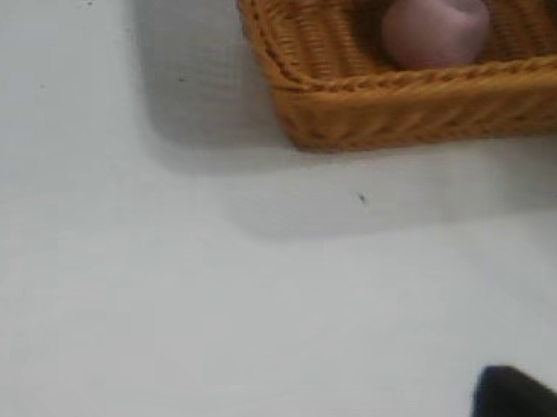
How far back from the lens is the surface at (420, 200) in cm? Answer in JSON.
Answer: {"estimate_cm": 44.2}
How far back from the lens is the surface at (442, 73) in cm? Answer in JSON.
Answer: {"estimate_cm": 39.6}
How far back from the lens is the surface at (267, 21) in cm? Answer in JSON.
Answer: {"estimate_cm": 43.0}
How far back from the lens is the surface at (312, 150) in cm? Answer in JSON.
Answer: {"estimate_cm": 45.4}
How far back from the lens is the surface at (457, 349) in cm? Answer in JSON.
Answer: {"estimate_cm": 38.5}
